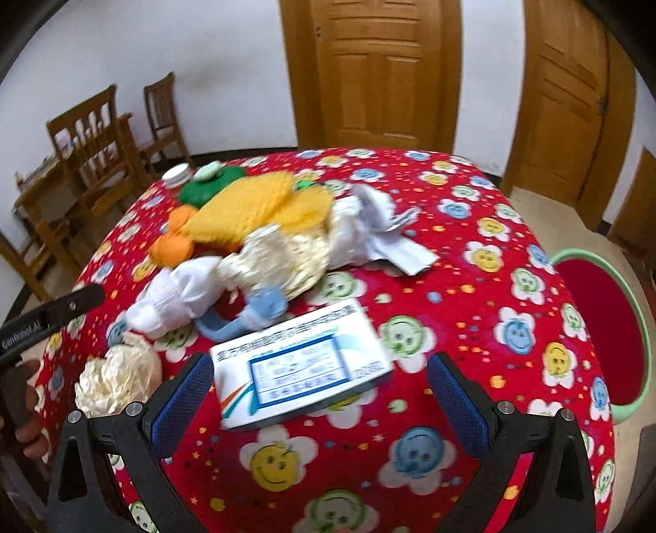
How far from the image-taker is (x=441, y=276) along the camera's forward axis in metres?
0.174

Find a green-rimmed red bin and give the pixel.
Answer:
(607, 331)

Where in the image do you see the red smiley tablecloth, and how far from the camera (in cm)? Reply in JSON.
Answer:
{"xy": [470, 311], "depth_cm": 15.1}

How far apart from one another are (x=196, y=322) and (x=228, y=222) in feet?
0.234

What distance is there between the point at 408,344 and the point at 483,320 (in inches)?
2.30

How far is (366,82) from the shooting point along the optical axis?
3.935ft

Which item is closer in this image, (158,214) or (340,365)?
(340,365)

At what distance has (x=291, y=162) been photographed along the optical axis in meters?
0.326

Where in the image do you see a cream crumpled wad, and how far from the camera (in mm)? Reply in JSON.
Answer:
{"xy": [119, 377], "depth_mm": 100}

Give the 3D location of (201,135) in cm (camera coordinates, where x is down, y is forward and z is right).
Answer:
(-112.8, 157.1, -93.7)

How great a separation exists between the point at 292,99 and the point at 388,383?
5.307 feet

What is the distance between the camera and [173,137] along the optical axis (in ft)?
4.810

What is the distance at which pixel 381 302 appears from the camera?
16.4 centimetres

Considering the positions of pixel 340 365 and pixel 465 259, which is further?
pixel 465 259

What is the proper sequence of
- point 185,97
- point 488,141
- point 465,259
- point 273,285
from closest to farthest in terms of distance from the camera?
point 273,285
point 465,259
point 488,141
point 185,97

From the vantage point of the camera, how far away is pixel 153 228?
0.864 ft

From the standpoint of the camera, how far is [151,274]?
20.4 cm

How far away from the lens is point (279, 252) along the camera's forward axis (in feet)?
0.450

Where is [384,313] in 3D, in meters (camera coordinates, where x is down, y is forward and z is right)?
(0.021, 0.159, 0.040)

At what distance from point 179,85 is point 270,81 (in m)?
0.784
